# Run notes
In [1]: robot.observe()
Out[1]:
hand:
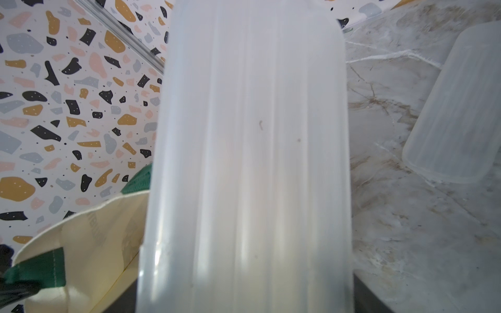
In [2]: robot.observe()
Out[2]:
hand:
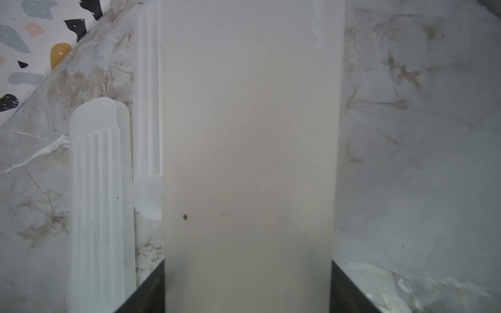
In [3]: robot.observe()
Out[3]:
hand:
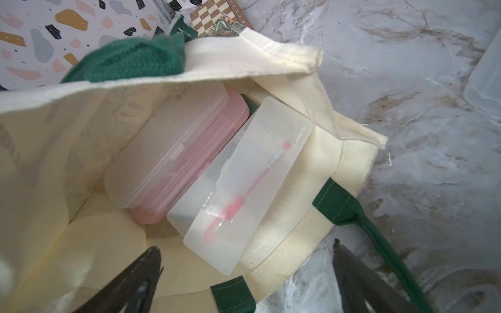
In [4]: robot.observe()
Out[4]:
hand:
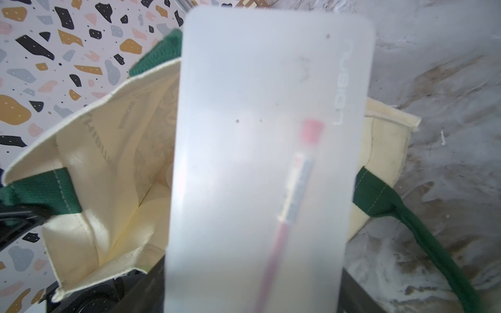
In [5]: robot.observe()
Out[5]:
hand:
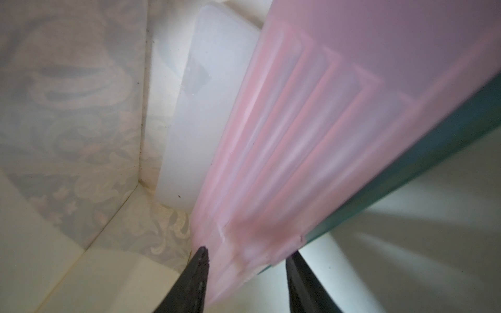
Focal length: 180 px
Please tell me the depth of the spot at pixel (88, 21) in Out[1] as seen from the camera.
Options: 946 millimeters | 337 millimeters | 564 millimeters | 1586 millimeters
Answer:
564 millimeters
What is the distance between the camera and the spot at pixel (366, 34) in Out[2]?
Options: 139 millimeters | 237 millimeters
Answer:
139 millimeters
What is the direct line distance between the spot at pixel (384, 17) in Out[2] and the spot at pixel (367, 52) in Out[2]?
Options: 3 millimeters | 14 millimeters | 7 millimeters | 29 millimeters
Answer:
29 millimeters
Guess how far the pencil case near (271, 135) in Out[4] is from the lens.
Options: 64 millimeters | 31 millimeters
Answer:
64 millimeters
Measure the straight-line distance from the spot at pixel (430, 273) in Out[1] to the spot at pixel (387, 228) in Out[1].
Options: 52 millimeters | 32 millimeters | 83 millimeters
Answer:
52 millimeters
